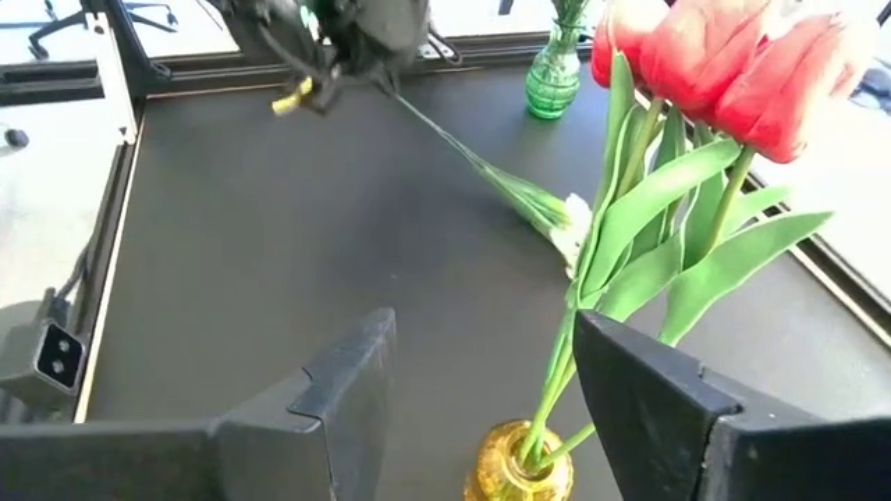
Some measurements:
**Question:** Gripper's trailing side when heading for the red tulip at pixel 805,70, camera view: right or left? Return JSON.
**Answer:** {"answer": "left"}

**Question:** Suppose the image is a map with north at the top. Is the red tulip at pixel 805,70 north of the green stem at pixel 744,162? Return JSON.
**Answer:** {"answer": "yes"}

